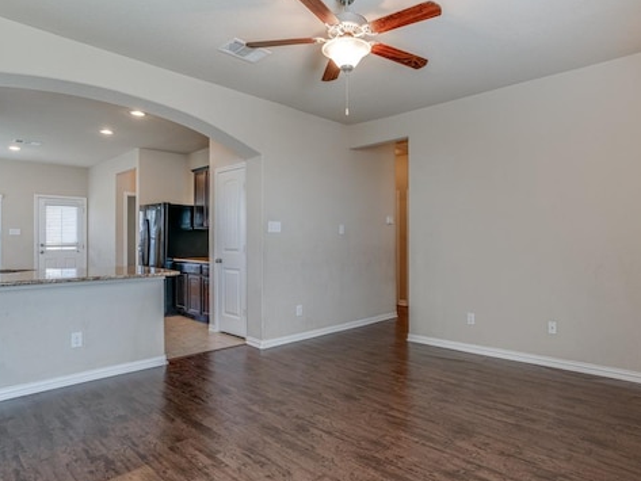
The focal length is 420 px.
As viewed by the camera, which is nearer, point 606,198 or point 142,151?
point 606,198

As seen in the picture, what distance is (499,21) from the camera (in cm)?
283

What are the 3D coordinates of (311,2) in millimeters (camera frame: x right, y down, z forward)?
(-43, -1184, 2084)

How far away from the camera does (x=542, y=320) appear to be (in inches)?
153

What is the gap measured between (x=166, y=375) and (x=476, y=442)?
269 centimetres

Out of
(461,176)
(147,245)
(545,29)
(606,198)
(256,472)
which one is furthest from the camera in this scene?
(147,245)

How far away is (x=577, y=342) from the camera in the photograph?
12.0 feet

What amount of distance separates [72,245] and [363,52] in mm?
8617

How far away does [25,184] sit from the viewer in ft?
27.8

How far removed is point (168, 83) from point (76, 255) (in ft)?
22.0

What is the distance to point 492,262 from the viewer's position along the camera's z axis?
424 cm

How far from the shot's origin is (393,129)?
512cm

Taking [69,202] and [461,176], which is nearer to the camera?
[461,176]

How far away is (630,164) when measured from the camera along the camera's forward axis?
3359 millimetres

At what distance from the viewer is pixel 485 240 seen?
14.1 feet

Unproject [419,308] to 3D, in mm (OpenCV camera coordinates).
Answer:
(1160, 787, 4838)

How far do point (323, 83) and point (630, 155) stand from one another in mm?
2765

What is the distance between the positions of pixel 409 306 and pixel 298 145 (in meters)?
2.33

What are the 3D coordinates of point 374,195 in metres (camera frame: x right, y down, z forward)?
(0.78, -0.64, 5.95)

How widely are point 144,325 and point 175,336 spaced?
1351 millimetres

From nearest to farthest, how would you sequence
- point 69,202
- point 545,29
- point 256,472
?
point 256,472, point 545,29, point 69,202

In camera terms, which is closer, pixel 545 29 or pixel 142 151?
pixel 545 29

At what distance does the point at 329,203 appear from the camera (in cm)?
539
